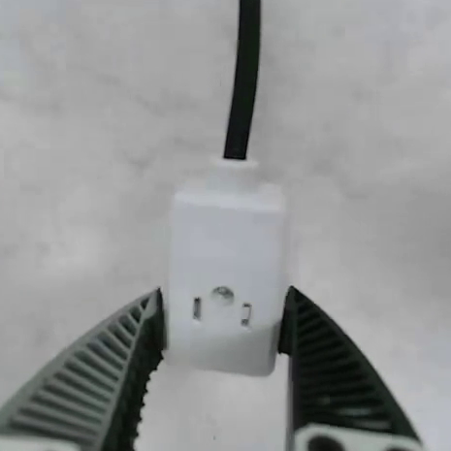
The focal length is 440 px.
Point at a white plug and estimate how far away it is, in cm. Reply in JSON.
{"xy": [227, 284], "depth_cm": 11.0}
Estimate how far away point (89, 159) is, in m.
0.146
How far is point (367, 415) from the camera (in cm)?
8.2
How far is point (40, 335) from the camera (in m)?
0.173
